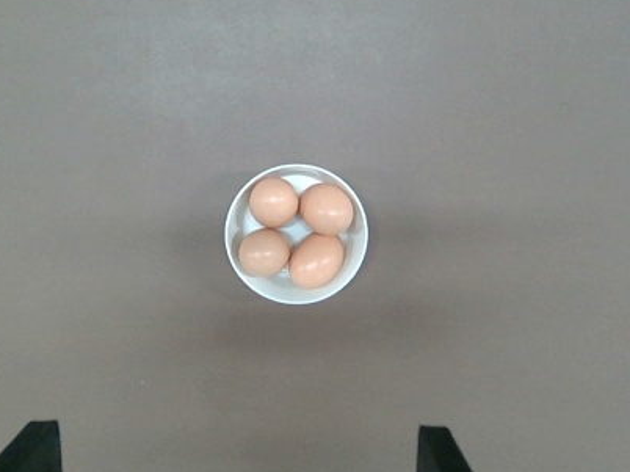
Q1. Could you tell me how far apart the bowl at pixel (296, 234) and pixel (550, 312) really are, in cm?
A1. 25.3

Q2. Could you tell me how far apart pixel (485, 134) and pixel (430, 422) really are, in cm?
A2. 27.9

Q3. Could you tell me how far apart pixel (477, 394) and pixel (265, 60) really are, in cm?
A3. 37.1

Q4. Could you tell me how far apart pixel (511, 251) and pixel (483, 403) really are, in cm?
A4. 15.1

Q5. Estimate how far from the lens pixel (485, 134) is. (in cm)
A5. 54.7

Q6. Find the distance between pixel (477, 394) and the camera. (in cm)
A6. 59.4

